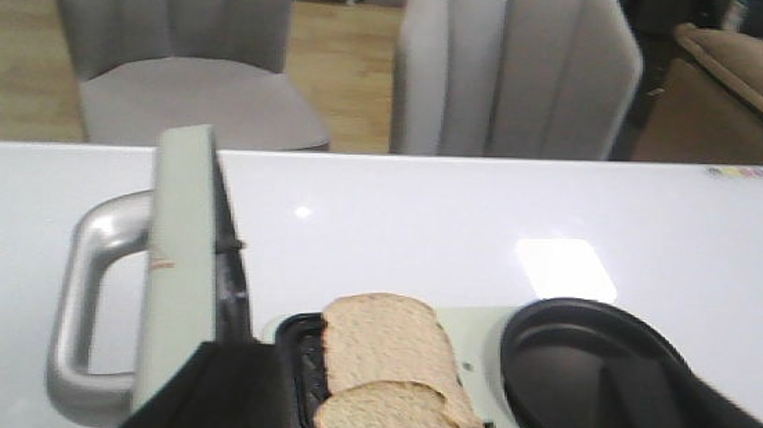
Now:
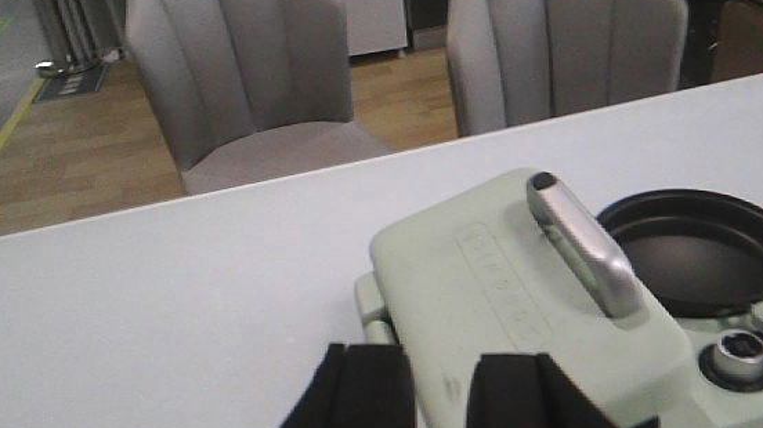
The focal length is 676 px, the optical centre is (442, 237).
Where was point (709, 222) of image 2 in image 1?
[618, 342]
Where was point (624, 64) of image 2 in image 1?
[569, 102]
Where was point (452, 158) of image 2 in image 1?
[377, 178]
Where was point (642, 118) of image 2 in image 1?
[576, 183]
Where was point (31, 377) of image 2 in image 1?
out of view
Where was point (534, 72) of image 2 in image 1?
[480, 85]
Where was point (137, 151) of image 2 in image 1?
[34, 27]
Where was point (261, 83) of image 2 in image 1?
[190, 7]
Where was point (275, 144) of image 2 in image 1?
[190, 77]
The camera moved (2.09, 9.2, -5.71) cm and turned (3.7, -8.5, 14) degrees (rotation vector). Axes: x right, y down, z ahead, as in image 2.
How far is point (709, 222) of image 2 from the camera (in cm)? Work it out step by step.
Same point in image 1: (618, 342)
Lens distortion: small
With the camera's turn undone = (618, 342) rotated by (-3.7, 8.5, -14) degrees = (759, 332)
Disparity in y = 332 - 222 = 110 px
Pixels from centre = 332 - 237 = 95 px
Depth = (focal length · move down - pixels from centre · move ahead) / disparity = (676 · 9.2 - 95 · (-5.71)) / 110 = (6219.2 - (-542.45)) / 110 = 6761.65 / 110 = 61.5 cm
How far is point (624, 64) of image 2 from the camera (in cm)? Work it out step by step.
Same point in image 1: (569, 102)
Lens distortion: small
With the camera's turn undone = (569, 102) rotated by (-3.7, 8.5, -14) degrees = (641, 103)
Disparity in y = 103 - 64 = 39 px
Pixels from centre = 103 - 237 = -134 px
Depth = (focal length · move down - pixels from centre · move ahead) / disparity = (676 · 9.2 - (-134) · (-5.71)) / 39 = (6219.2 - 765.14) / 39 = 5454.06 / 39 = 139.8 cm
